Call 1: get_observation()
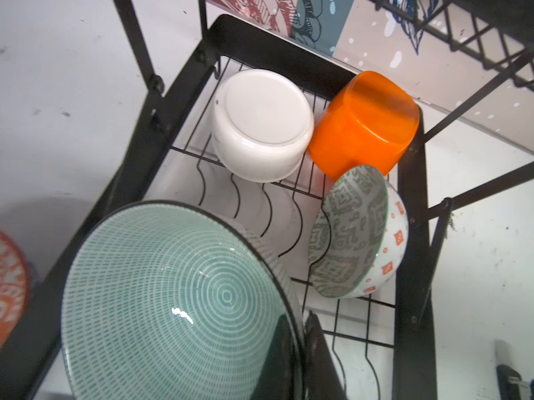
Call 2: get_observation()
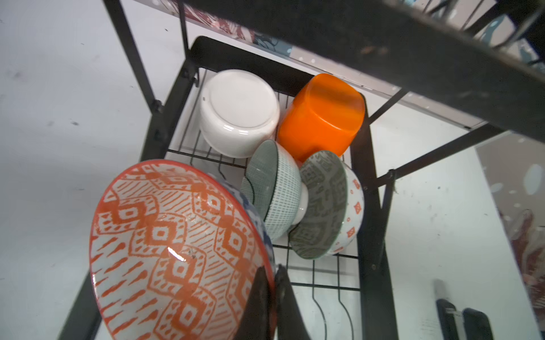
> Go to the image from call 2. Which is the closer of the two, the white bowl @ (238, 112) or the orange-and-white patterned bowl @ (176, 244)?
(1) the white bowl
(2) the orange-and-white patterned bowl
2
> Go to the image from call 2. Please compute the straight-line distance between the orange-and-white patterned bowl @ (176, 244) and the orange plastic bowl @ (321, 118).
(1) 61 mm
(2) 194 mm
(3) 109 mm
2
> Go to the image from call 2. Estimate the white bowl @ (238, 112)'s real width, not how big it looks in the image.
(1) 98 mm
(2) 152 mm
1
